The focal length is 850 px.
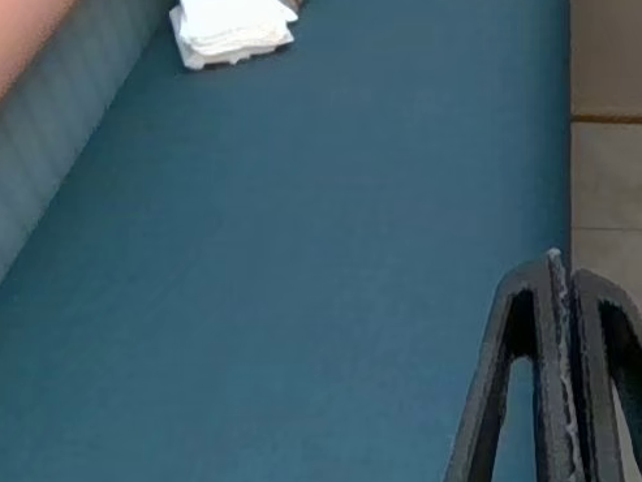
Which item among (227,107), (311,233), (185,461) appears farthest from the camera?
(227,107)

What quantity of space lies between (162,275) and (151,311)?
0.149ft

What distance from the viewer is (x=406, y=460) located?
0.63 metres

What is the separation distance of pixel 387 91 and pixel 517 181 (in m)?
0.22

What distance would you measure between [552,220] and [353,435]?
0.992 ft

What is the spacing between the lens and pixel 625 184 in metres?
1.50

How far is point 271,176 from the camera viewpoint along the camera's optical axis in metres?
0.91

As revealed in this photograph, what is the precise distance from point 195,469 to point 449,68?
1.882 feet

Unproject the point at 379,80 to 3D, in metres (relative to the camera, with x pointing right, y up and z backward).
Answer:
(0.072, 0.186, -1.013)

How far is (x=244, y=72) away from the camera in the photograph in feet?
3.48

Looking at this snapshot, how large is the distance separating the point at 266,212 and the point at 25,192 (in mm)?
239

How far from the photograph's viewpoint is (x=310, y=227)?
33.04 inches

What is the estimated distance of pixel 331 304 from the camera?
2.487 ft

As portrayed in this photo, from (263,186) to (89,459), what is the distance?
1.085 feet

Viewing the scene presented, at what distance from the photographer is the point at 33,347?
0.78 meters

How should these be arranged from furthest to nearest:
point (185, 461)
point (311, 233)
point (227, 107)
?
point (227, 107) → point (311, 233) → point (185, 461)

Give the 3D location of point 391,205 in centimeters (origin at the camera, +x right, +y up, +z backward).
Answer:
(7.2, 3.5, -84.4)

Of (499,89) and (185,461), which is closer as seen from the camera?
(185,461)

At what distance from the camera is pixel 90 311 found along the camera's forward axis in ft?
2.63

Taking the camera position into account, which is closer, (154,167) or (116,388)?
(116,388)

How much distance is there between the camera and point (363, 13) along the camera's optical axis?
1.13 metres

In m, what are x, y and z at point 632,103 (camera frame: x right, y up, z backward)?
(0.622, 0.279, -1.649)
